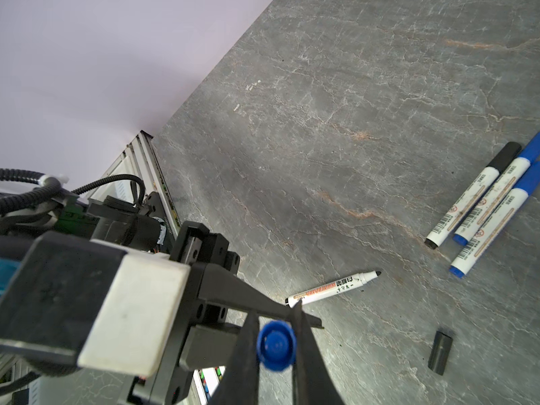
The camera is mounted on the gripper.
Which is nearer in depth, point (x=228, y=287) or the grey table at (x=331, y=140)? Answer: Point (x=228, y=287).
I'd like to know the distance between the uncapped black-tipped pen at (x=333, y=288) and the grey table at (x=331, y=140). I need it in cm. Answer: ~20.3 centimeters.
Can you tell me whether the uncapped black-tipped pen at (x=333, y=288) or the grey stone-patterned tabletop at (x=366, y=105) is closer to the camera? Answer: The uncapped black-tipped pen.
How far is the loose black cylindrical cap at (x=440, y=352) from where the picture was taken (cm)? Answer: ~22.2 centimeters.
Is point (x=518, y=154) in excess of 52 centimeters from the lens? Answer yes or no. Answer: No.
Is point (x=15, y=58) less than 100 centimeters out from the lens? Answer yes or no. Answer: Yes.
